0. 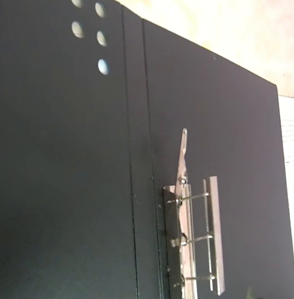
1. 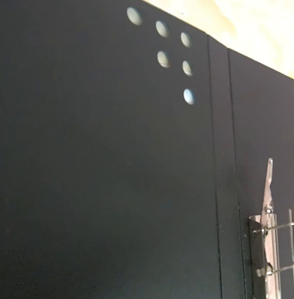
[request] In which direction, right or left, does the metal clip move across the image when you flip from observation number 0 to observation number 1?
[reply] right
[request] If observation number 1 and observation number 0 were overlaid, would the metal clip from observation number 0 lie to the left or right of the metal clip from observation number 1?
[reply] left
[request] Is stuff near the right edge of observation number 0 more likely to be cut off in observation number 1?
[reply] yes
